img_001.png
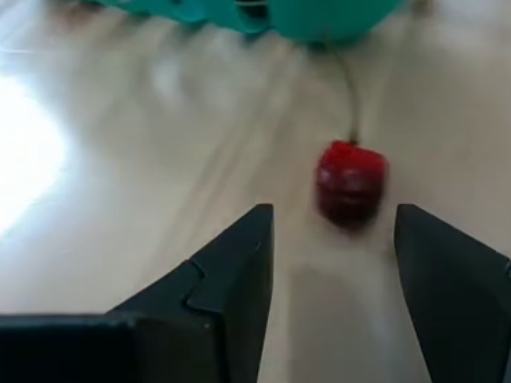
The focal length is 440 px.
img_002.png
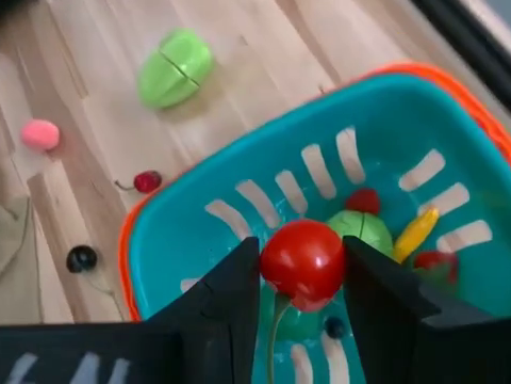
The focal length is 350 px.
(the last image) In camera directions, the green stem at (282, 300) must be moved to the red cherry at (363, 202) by 0.065 meters to the right, 0.024 meters up and 0.159 meters forward.
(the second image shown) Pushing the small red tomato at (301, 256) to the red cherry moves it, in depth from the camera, farther
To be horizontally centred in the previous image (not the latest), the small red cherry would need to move left.
